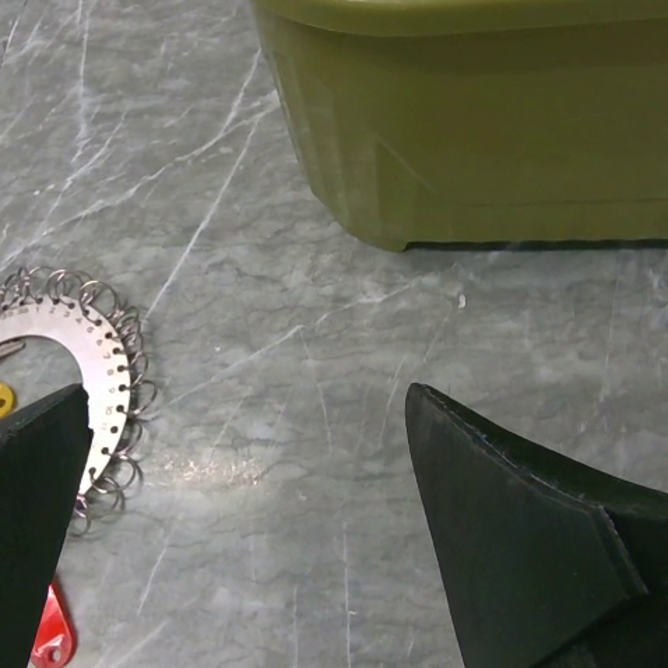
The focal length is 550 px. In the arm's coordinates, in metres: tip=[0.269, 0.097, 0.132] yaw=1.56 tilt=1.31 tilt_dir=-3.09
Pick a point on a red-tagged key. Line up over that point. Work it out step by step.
Red-tagged key: pixel (53, 646)
Going straight down, the gripper lands at: (313, 475)
Gap right in the picture ≈ -0.122 m
Gap up in the picture ≈ -0.075 m
Picture right, in the arm's axes = (cos(yaw), sin(yaw)) = (cos(1.56), sin(1.56)) = (0.011, 1.000)
Picture up, in the arm's axes = (-sin(yaw), cos(yaw)) = (-1.000, 0.011)
Move = gap right × picture right + gap up × picture up = -0.122 × (0.011, 1.000) + (-0.075) × (-1.000, 0.011) = (0.074, -0.123) m
New position = tip + move = (0.269, 0.097) + (0.074, -0.123) = (0.343, -0.026) m
Length of the move = √(0.074² + (-0.123)²) = 0.144 m
Lined up to begin with (within 0.02 m)? 0.144 ≥ 0.02, so no
